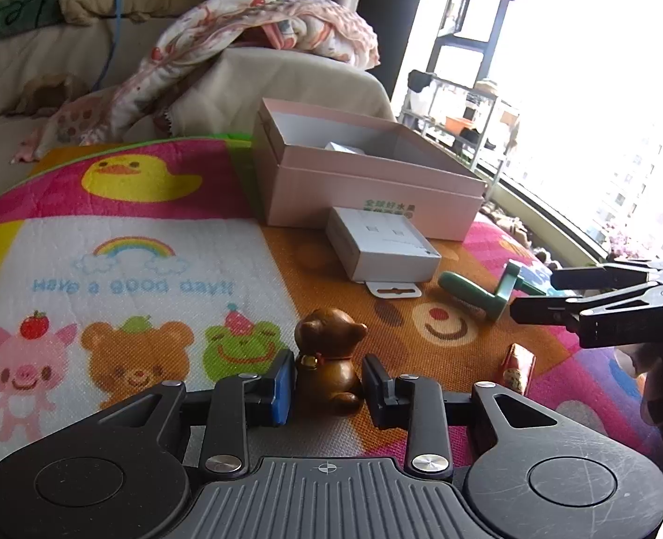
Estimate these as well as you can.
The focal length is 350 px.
- dist the brown bear figurine at x=331, y=360 to the open pink box at x=363, y=188: 6.6 inches.
- the brown bear figurine at x=331, y=360 camera range: 5.4 inches.
- the patterned blanket at x=269, y=28 observed depth: 16.2 inches.
- depth reading for the spot at pixel x=498, y=491: 1.9 inches.
- point-to-point distance the small red packet at x=518, y=368–the white flat box at x=381, y=244: 4.7 inches.
- the white flat box at x=381, y=244 camera depth: 9.3 inches.
